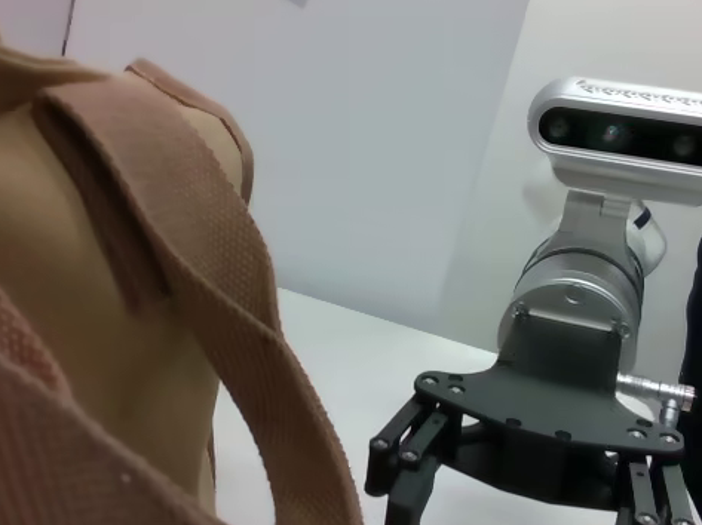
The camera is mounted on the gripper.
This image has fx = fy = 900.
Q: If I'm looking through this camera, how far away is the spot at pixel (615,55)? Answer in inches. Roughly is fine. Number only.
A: 73
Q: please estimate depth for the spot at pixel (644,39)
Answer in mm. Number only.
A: 1830
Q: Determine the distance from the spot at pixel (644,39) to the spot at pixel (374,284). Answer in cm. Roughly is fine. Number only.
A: 121
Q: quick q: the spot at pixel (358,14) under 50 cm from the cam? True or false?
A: False.
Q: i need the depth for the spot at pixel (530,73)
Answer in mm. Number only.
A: 1870
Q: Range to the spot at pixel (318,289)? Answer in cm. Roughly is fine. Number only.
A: 87
